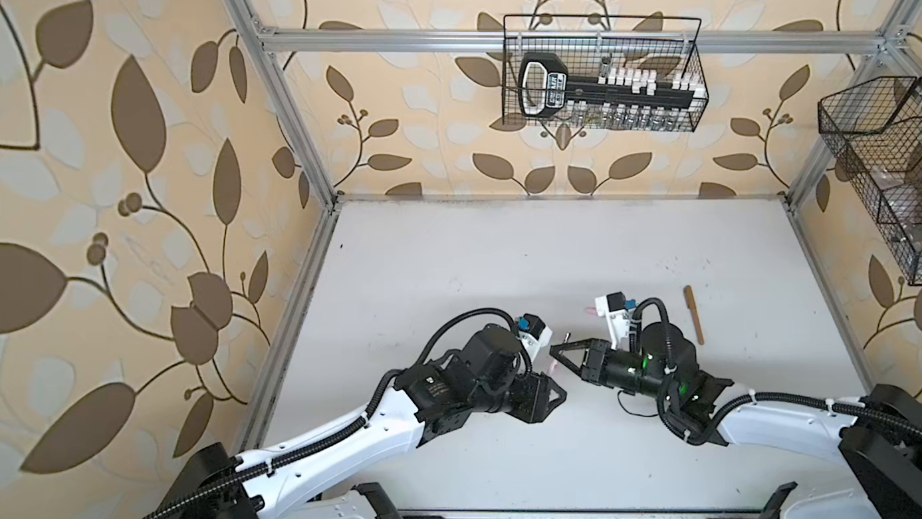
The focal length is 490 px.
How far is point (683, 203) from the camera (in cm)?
121.5
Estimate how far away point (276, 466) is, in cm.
44.3
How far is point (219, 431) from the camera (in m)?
0.836
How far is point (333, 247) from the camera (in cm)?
114.0
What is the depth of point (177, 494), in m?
0.432
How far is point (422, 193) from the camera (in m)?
1.259
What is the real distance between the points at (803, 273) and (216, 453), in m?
1.109
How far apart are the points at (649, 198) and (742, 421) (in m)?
0.739
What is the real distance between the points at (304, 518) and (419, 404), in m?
0.177
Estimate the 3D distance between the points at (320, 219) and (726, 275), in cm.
99.8
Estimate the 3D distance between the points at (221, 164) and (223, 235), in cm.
12.6
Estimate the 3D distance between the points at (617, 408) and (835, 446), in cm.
31.1
